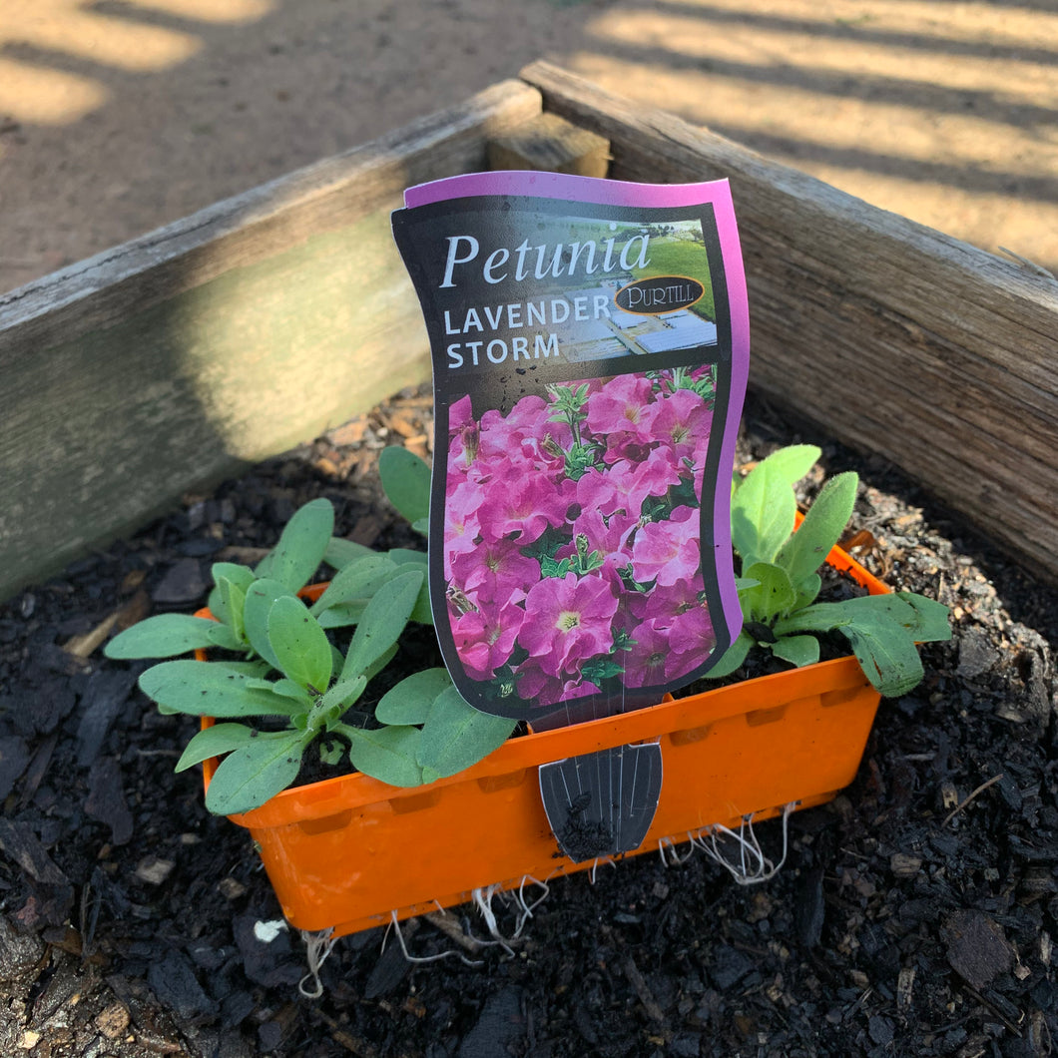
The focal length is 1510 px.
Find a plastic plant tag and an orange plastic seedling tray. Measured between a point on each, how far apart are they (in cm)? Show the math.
Plastic plant tag: pixel (579, 434), depth ~ 30.8 cm
Orange plastic seedling tray: pixel (506, 817), depth ~ 34.0 cm
Gap across the image ~ 8.6 cm
Depth gap = 34.0 - 30.8 = 3.2 cm
Total distance = sqrt(gap across the image**2 + depth gap**2) = sqrt(8.6**2 + 3.2**2) = 9.2 cm
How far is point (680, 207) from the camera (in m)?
0.293
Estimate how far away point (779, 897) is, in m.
0.365
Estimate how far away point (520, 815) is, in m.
0.341
